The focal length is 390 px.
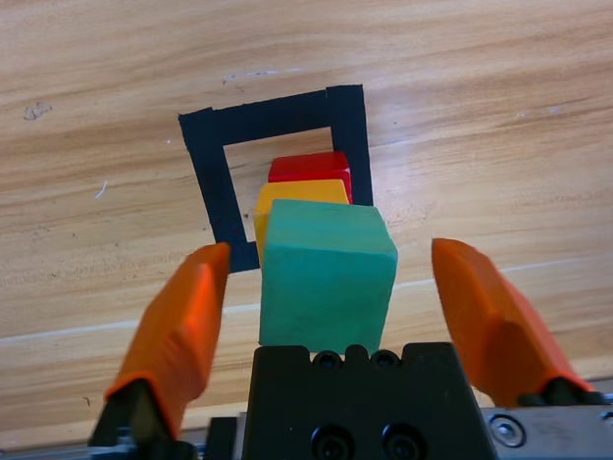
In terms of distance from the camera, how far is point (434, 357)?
7.8 centimetres

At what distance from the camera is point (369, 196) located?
0.769ft

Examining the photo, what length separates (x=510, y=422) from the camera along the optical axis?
0.070 m

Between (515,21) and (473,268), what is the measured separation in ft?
0.507

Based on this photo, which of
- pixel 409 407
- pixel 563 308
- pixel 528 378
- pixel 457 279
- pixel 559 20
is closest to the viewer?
pixel 409 407

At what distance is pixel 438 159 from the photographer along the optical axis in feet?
0.739

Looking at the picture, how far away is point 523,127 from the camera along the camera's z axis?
8.58 inches

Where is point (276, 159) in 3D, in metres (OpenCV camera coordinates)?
(-0.017, -0.041, 0.223)

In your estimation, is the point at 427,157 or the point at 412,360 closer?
the point at 412,360

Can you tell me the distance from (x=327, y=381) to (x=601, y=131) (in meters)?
0.236

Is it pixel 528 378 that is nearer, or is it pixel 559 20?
pixel 528 378

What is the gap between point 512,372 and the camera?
9.3cm

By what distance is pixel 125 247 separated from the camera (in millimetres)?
247

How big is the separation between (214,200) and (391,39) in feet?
0.437

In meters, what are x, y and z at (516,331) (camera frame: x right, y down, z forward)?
(0.051, 0.025, 0.093)

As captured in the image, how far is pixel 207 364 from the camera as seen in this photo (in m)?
0.105

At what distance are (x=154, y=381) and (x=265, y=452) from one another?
33 millimetres

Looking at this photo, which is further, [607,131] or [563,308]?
[563,308]

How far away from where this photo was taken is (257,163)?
0.739ft

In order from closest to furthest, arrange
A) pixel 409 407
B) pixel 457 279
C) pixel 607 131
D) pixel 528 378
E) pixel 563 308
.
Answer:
pixel 409 407
pixel 528 378
pixel 457 279
pixel 607 131
pixel 563 308

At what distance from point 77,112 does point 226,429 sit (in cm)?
20.6

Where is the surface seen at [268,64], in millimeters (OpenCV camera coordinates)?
(-20, -87, 203)
